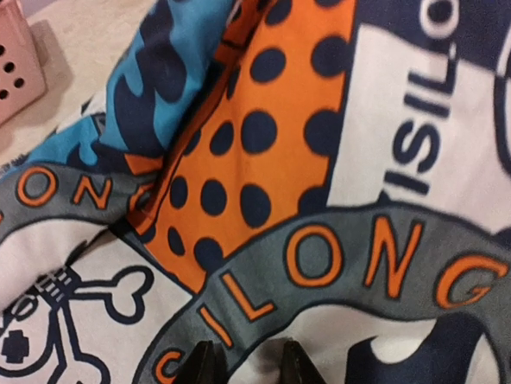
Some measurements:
Query: Was the camera aimed too far left to have the pink basket at pixel column 9, row 78 centred?
Result: No
Query: Hooking the pink basket at pixel column 9, row 78 and towing it leftward across the picture would take it which way, away from the centre or toward the centre?
Result: Away from the centre
